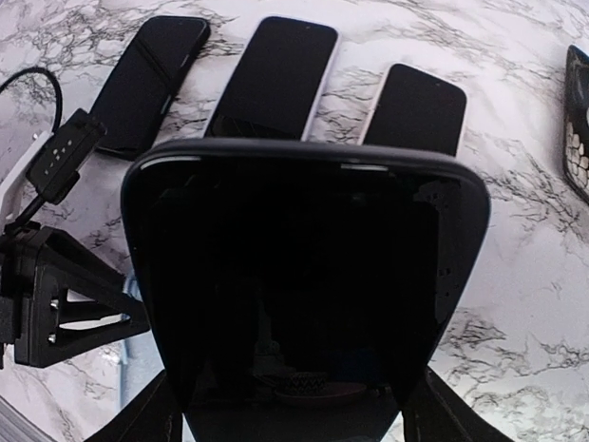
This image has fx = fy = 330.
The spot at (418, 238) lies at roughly 6.4 cm from the camera.
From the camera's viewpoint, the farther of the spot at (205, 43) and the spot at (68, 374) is the spot at (205, 43).
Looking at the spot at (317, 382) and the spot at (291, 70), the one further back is the spot at (291, 70).
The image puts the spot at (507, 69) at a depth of 25.5 cm.
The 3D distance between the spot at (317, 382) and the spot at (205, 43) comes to 28.8 cm.
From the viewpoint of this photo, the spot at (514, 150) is 23.5 cm away.
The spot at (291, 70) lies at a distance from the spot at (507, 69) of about 21.8 cm.
